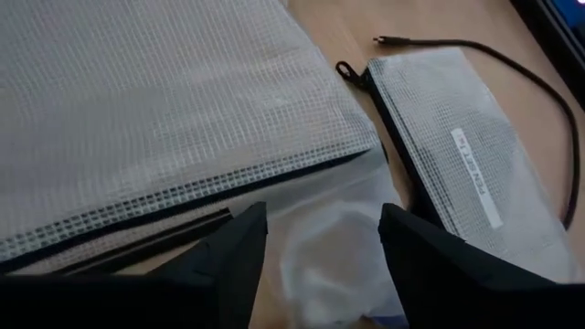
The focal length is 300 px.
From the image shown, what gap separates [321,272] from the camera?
0.601ft

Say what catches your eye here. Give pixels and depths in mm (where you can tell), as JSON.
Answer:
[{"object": "thin black cable", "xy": [515, 67]}, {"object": "smaller frosted zip pouch", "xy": [462, 159], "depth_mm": 229}, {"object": "crumpled clear plastic bag", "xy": [334, 241]}]

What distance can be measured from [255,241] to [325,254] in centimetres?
10.9

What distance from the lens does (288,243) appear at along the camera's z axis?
0.185 metres

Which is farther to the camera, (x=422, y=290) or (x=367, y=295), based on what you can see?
(x=367, y=295)

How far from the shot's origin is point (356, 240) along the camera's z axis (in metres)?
0.185

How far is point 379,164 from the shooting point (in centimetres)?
19.1

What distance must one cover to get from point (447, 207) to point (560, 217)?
0.142 metres

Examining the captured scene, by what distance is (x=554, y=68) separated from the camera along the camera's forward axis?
32.1cm

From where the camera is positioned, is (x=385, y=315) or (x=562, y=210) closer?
(x=385, y=315)

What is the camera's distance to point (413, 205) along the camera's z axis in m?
0.225

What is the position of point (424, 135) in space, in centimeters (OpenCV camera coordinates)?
(10.0, -2.3, 22.7)

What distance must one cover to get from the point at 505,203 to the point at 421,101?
10.2 centimetres

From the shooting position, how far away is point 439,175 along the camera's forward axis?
0.218 metres

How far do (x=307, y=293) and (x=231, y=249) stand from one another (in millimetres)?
127

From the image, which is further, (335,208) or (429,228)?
(335,208)

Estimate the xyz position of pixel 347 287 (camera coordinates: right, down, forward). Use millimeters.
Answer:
(32, 73, 179)

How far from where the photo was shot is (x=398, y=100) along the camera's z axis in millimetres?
233
